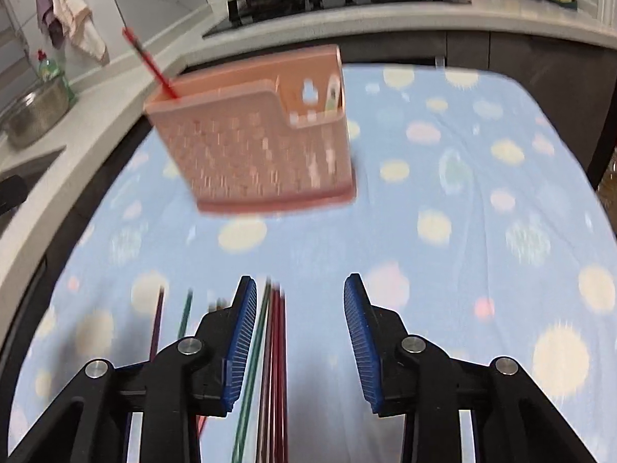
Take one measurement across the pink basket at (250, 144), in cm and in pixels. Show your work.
Real size ≈ 16.0 cm
Edges: (239, 60), (260, 211)
Apparent size = √((260 − 239)² + (211 − 60)²) = 152 px
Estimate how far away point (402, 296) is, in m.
0.243
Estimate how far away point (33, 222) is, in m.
0.346
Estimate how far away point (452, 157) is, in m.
0.338
